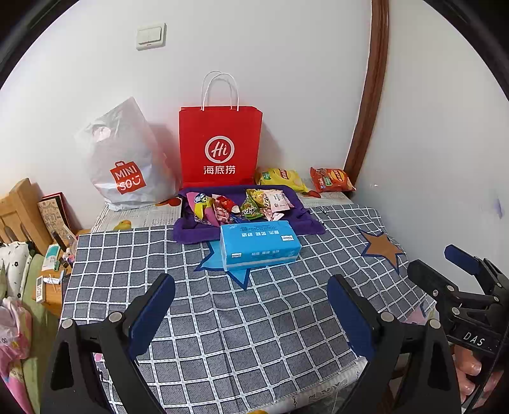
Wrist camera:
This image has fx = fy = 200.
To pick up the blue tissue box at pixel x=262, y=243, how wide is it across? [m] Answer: ~0.094m
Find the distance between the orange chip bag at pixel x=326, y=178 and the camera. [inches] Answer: ~28.3in
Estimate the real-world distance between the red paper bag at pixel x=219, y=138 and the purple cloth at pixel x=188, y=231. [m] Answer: ~0.273m
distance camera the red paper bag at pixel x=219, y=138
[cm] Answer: ~50.6cm
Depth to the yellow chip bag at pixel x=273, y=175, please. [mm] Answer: ~661mm
